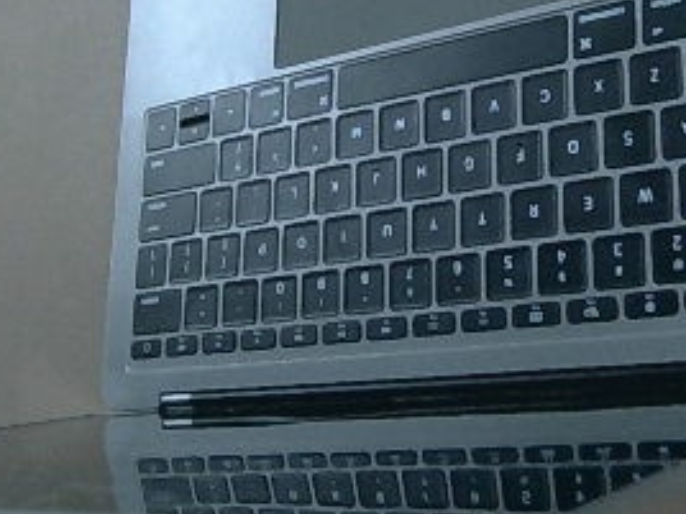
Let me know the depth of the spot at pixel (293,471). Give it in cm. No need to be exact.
22cm
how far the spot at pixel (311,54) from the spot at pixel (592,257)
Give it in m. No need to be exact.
0.14m
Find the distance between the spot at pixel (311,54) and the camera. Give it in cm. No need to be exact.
44cm
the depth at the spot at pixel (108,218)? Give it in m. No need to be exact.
0.51m
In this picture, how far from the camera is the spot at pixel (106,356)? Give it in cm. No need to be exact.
48cm
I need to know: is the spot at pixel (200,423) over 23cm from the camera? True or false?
True
